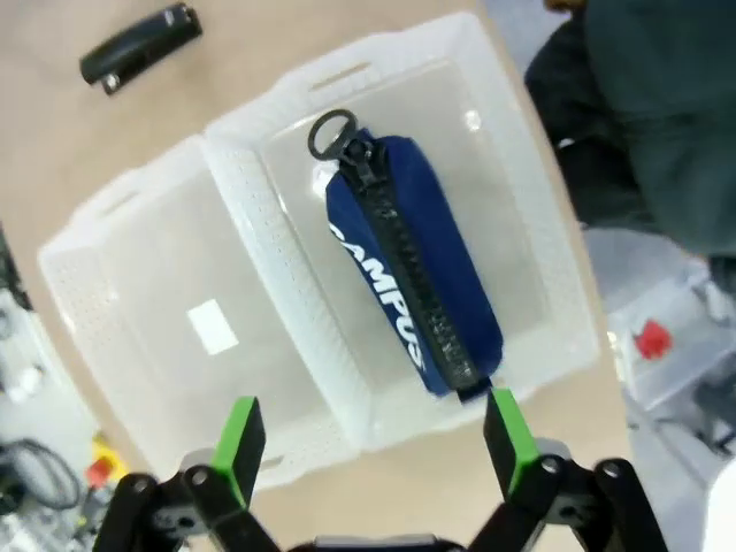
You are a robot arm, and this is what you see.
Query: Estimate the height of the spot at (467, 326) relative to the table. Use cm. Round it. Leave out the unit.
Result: 6
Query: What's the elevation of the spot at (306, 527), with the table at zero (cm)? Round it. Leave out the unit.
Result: 0
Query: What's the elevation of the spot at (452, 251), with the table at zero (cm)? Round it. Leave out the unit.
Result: 5
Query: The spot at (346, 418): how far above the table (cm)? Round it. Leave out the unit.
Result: 7
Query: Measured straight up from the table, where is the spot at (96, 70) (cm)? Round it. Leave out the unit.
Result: 5
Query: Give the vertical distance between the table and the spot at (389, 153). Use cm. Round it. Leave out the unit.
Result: 8
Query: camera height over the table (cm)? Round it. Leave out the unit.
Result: 36
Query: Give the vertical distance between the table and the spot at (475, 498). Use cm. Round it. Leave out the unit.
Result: 0
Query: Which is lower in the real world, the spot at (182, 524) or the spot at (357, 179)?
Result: spot at (357, 179)
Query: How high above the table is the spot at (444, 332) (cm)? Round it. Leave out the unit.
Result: 10
